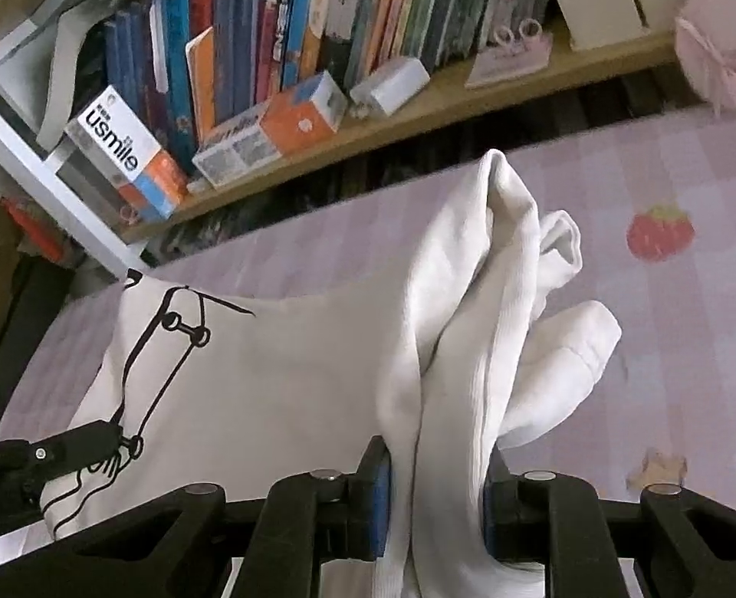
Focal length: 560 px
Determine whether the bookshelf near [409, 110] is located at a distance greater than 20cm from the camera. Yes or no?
yes
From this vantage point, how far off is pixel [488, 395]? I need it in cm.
12.2cm
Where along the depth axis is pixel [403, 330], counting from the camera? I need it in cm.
13.7cm
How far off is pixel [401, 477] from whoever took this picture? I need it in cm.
12.3cm
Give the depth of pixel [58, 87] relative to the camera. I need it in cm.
49.6cm
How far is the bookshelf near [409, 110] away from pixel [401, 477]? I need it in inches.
13.9in
